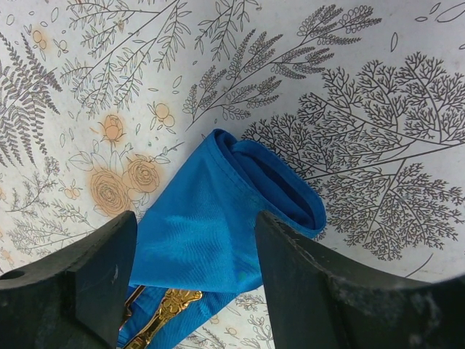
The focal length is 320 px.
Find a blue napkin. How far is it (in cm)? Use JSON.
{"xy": [233, 181], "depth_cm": 16.2}
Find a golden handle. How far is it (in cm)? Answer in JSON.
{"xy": [177, 298], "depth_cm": 23.7}
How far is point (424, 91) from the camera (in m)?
0.14
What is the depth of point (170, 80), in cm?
18.8
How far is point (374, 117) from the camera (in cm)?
14.9
